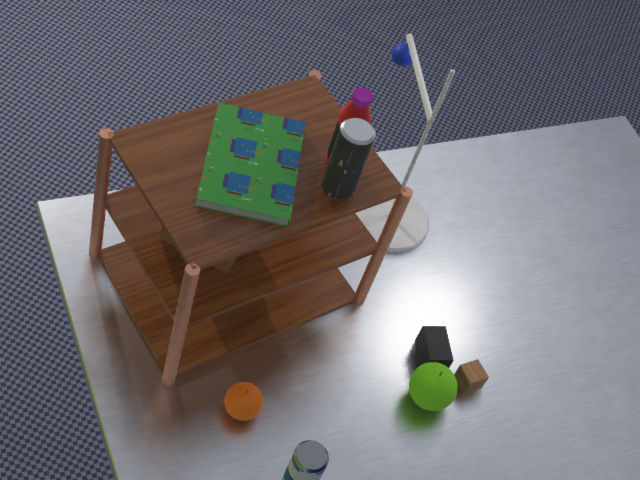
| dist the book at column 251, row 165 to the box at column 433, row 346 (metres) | 0.47 |
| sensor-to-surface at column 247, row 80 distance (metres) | 3.11 |
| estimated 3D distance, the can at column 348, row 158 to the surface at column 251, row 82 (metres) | 1.61 |
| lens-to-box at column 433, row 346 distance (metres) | 1.83 |
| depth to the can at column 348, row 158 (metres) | 1.56 |
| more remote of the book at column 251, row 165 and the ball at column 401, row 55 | ball |
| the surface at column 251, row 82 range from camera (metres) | 3.11 |
